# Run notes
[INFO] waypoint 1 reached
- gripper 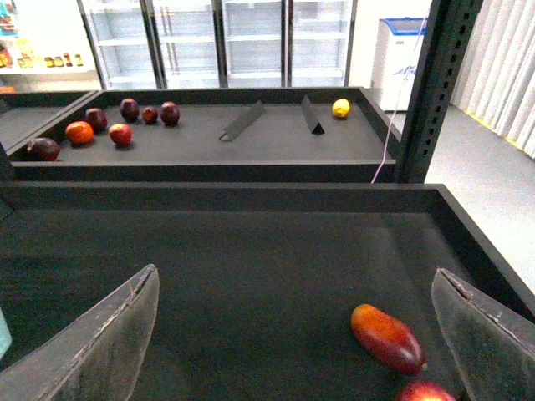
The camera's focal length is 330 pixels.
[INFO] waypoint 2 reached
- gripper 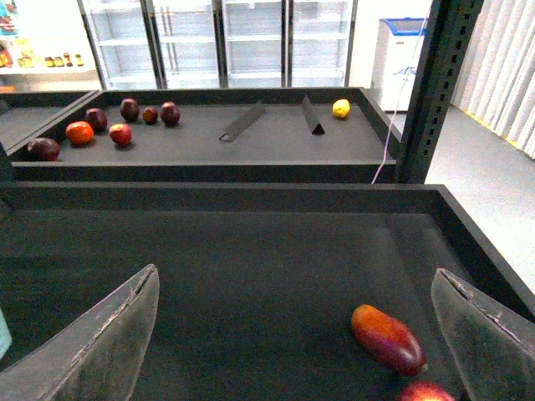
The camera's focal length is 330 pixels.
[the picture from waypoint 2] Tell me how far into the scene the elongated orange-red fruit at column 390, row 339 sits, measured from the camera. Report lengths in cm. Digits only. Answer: 47.7
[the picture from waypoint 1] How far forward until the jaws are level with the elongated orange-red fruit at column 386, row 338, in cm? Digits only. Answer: 24.3
